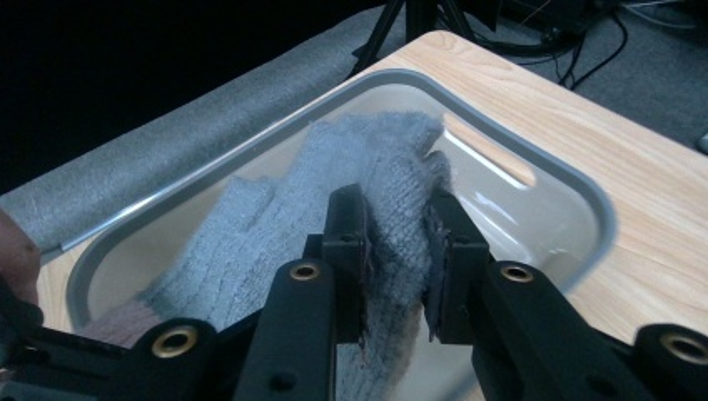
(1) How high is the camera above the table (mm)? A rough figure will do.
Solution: 260 mm
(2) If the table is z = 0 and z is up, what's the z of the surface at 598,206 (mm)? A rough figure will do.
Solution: 85 mm
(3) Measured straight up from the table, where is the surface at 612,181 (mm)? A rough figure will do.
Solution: 0 mm
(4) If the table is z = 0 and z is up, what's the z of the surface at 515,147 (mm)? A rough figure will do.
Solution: 83 mm
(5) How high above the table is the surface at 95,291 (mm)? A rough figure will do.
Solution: 75 mm
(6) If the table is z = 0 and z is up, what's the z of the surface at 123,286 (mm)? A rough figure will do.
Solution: 57 mm
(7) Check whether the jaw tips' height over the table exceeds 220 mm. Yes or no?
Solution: No
